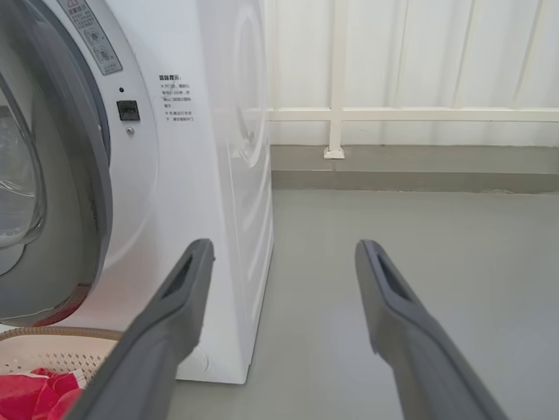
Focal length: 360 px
The washing machine at x=199, y=185 or the white railing at x=339, y=38, farther from camera? Tell me briefly. Answer: That's the white railing.
Please report the distance between the lens and the point at x=16, y=282. Tell me briefly. Answer: Close to 16.6 inches.
How far does the camera sit from the door at x=86, y=176? Tell me briefly. Answer: Maybe 12.2 inches.
